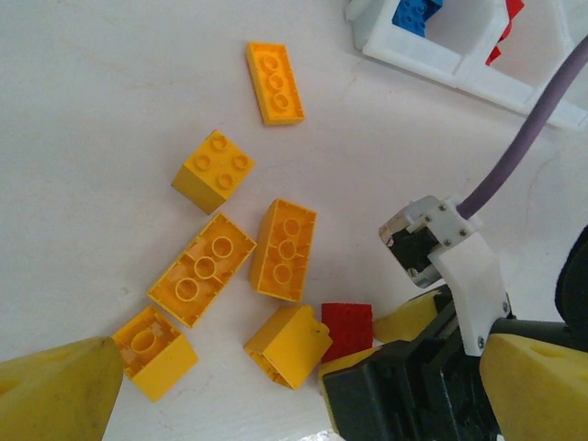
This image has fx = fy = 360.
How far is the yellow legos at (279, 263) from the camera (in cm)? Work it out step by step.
Physical span ≈ 6.4 cm
Edges: (273, 297), (292, 203)
Span in the image = √((292 − 273)² + (297 − 203)²) = 96 px
Distance from the camera = focal length × physical span ÷ span in the image = 360 × 6.4 ÷ 96 = 24.0 cm
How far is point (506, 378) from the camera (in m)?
0.081
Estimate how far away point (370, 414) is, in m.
0.180
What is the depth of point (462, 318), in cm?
16.5
